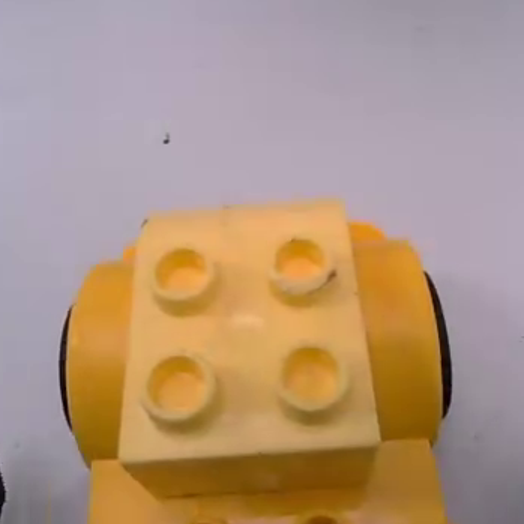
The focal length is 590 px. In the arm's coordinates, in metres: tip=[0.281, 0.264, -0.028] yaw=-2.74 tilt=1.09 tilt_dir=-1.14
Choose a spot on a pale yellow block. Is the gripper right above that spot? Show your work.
Pale yellow block: pixel (222, 434)
Spot straight below the gripper: (273, 463)
Offset right in the image ≈ -0.004 m
Offset up in the image ≈ -0.005 m (measured parallel to the ground, though from here the point appears above the landing spot)
Image right, in the arm's axes = (cos(yaw), sin(yaw)) = (cos(-2.74), sin(-2.74)) = (-0.920, -0.391)
Image up, in the arm's axes = (-sin(yaw), cos(yaw)) = (0.391, -0.920)
Move = offset right × image right + offset up × image up = -0.004 × (-0.920, -0.391) + (-0.005) × (0.391, -0.920) = (0.002, 0.006) m
Goal = tip + move = (0.281, 0.264) + (0.002, 0.006) = (0.283, 0.270) m
Length of the move = √(0.002² + 0.006²) = 0.006 m
Lined up (within 0.02 m)? 0.006 < 0.02, so yes
